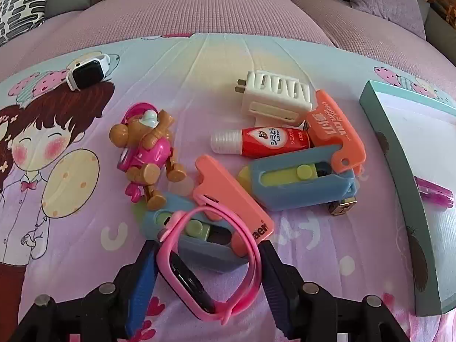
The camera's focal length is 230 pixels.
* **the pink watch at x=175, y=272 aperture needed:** 4.9 centimeters.
